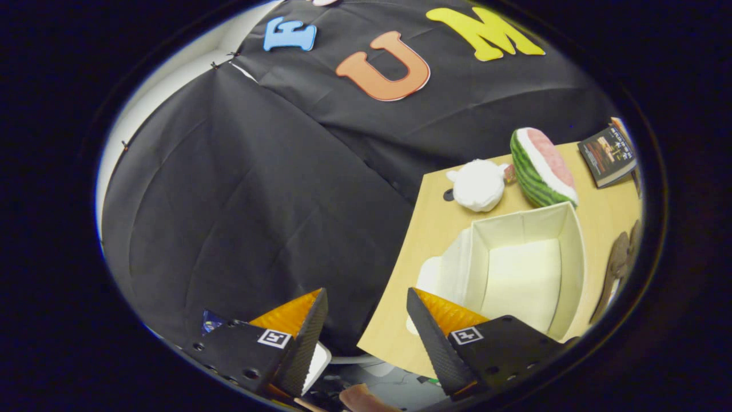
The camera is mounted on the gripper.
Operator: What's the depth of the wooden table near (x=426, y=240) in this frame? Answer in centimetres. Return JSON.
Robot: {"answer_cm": 58.1}
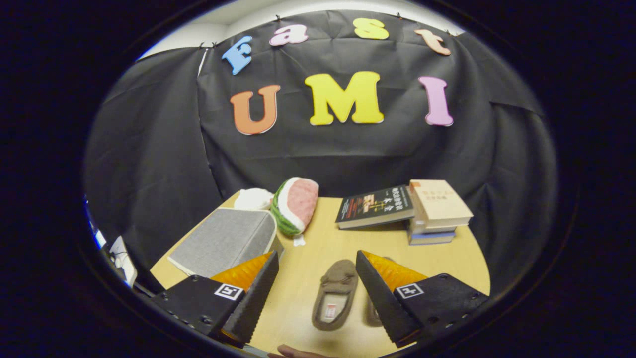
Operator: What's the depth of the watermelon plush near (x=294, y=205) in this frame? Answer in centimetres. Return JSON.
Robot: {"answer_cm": 51.1}
